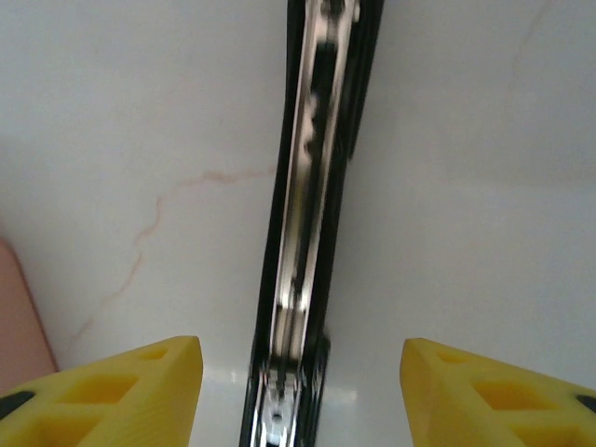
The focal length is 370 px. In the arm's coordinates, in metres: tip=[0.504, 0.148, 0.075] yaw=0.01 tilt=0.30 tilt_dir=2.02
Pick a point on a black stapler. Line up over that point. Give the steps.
Black stapler: at (312, 186)
Going straight down, the gripper lands at: (312, 309)
Offset right in the picture ≈ -0.001 m
Offset up in the picture ≈ 0.041 m
Picture right, in the arm's axes = (cos(yaw), sin(yaw)) = (cos(0.01), sin(0.01)) = (1.000, 0.010)
Picture up, in the arm's axes = (-sin(yaw), cos(yaw)) = (-0.010, 1.000)
Move = offset right × picture right + offset up × picture up = -0.001 × (1.000, 0.010) + 0.041 × (-0.010, 1.000) = (-0.001, 0.041) m
Target = tip + move = (0.504, 0.148) + (-0.001, 0.041) = (0.503, 0.189) m
Distance to move = √((-0.001)² + 0.041²) = 0.041 m
Lined up already (within 0.02 m)? 0.041 ≥ 0.02, so no
